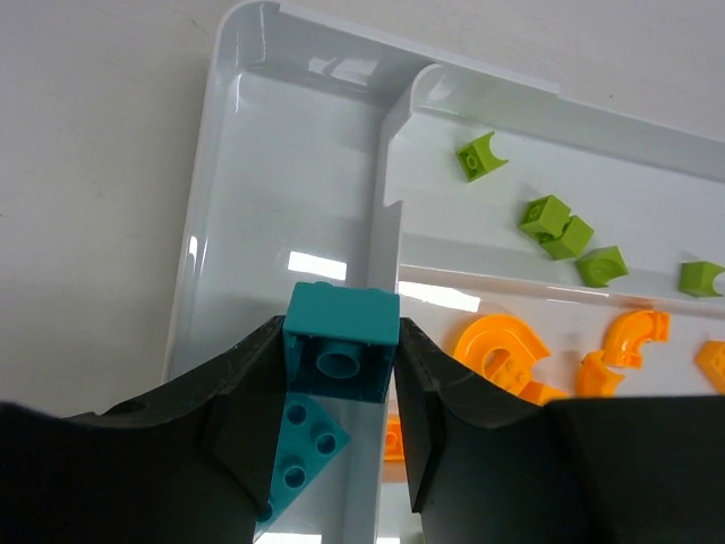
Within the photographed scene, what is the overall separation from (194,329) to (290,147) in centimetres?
8.5

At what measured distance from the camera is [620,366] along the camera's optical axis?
0.726 feet

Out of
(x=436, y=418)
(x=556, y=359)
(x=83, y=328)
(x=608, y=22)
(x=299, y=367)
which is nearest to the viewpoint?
(x=436, y=418)

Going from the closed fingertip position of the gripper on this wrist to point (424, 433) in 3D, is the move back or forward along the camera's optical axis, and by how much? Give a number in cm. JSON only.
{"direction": "back", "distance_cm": 5.3}

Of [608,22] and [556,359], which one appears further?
[608,22]

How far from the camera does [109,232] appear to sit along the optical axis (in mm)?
170

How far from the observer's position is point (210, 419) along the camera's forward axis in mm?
78

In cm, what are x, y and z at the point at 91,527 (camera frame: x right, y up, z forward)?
(-3.1, -2.8, 5.0)

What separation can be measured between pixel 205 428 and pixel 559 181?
0.208m

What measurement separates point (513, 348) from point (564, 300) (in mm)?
42

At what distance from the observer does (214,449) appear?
0.079 metres

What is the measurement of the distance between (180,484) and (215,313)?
0.385 ft

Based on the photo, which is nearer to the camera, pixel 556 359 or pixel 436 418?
pixel 436 418

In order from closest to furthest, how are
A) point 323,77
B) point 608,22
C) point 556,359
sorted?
point 323,77
point 556,359
point 608,22

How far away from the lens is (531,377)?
8.28 inches

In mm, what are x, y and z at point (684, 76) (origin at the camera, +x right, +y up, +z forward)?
(186, 117, 255)

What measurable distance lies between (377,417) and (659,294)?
0.177 metres

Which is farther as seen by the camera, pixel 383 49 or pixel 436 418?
pixel 383 49

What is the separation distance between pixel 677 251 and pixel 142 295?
27.0 cm

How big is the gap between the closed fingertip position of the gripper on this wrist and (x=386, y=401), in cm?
2.9

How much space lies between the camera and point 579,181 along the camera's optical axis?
0.226m

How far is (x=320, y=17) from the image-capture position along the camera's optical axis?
0.153 metres

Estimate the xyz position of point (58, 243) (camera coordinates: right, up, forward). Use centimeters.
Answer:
(-11.5, 1.3, 16.5)

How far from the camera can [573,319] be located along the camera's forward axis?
0.220 m

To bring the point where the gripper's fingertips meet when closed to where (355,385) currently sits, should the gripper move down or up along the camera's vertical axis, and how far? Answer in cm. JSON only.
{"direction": "down", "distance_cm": 1.9}

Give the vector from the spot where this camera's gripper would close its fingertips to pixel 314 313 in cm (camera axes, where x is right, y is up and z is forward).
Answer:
(-0.9, 0.6, -1.8)

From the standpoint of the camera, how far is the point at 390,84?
185 millimetres
